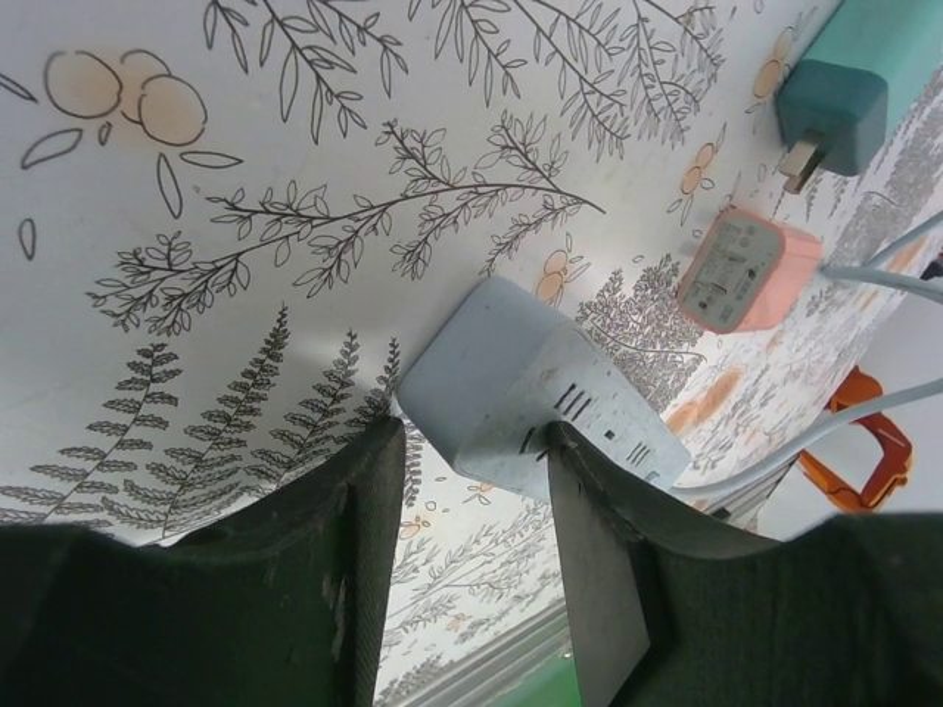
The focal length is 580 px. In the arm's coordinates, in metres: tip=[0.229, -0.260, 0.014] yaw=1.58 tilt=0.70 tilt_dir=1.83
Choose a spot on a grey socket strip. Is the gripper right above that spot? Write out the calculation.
Grey socket strip: pixel (509, 383)
Where the gripper would land: (470, 427)
Error right in the image ≈ 0.002 m
Error up in the image ≈ 0.022 m
Image right, in the arm's axes = (cos(yaw), sin(yaw)) = (cos(1.58), sin(1.58)) = (-0.009, 1.000)
Image up, in the arm's axes = (-sin(yaw), cos(yaw)) = (-1.000, -0.009)
Move = error right × image right + error up × image up = 0.002 × (-0.009, 1.000) + 0.022 × (-1.000, -0.009) = (-0.022, 0.002) m
New position = tip + move = (0.229, -0.260) + (-0.022, 0.002) = (0.207, -0.258) m
Length of the move = √((-0.022)² + 0.002²) = 0.022 m
Lined up (within 0.02 m)? 0.022 ≥ 0.02, so no
